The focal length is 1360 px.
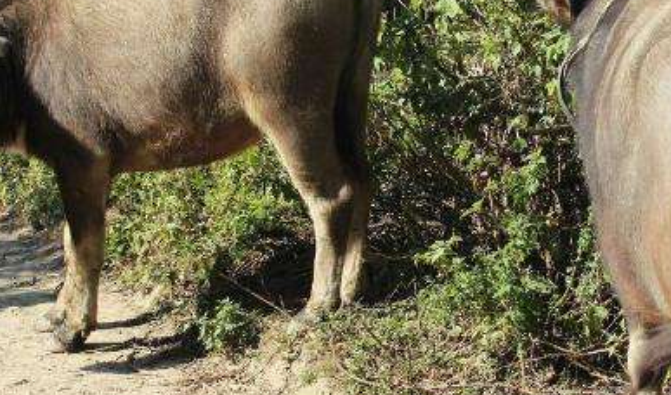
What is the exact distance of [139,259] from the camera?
823 cm

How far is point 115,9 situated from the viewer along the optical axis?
7168mm

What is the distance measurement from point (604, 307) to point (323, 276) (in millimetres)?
1635

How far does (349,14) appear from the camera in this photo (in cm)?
665

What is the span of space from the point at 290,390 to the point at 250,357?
489 millimetres

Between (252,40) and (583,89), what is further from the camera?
(252,40)

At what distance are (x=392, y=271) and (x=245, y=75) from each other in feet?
4.35

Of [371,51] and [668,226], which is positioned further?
[371,51]

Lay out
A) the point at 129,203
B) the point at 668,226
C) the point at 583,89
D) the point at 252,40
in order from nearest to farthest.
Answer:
the point at 668,226 < the point at 583,89 < the point at 252,40 < the point at 129,203

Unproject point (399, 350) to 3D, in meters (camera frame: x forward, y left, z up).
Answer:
(6.26, -0.30, -0.71)

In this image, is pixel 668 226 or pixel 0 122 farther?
pixel 0 122

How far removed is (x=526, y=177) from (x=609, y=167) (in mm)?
2009

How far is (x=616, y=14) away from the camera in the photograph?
4.63 meters

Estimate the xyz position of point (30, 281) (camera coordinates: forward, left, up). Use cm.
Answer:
(852, 192, -53)

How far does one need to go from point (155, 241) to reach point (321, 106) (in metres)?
1.93

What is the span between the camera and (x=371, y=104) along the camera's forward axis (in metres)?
7.14

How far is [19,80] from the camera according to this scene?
7369 mm

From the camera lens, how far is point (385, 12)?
293 inches

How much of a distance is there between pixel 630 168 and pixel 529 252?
7.26 feet

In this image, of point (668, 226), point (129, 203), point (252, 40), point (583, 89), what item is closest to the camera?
point (668, 226)

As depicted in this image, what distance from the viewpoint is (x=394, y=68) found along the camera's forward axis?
7061mm

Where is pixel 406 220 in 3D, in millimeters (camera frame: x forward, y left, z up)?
(7188, -376, -124)

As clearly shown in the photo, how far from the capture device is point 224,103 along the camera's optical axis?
685 cm
